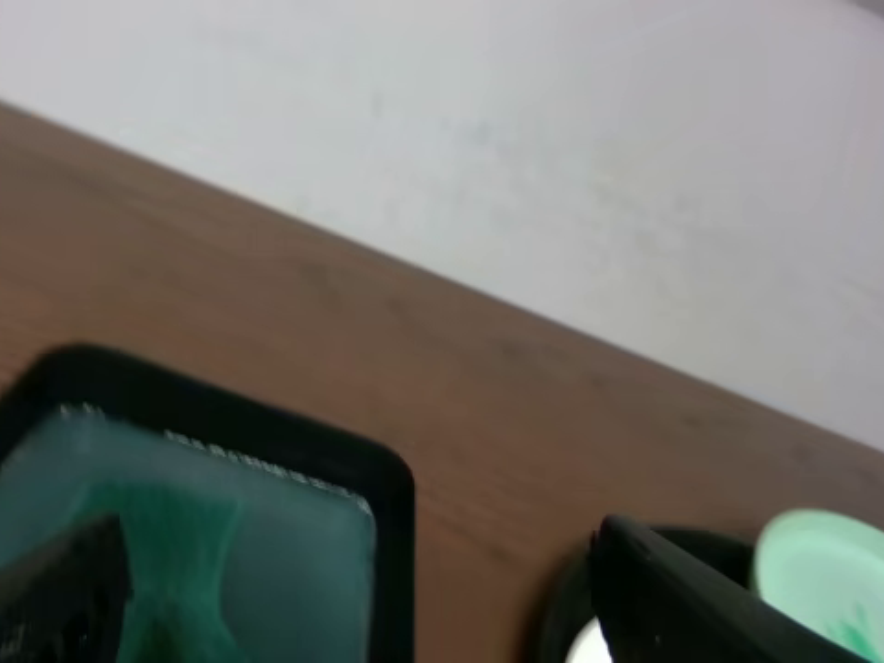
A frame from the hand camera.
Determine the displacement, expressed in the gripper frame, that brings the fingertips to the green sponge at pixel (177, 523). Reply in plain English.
Measured from the fingertips in the gripper's own frame, the green sponge at pixel (177, 523) lies 7.3 cm to the left, 10.3 cm down and 11.1 cm forward.
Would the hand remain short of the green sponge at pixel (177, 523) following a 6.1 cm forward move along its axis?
yes
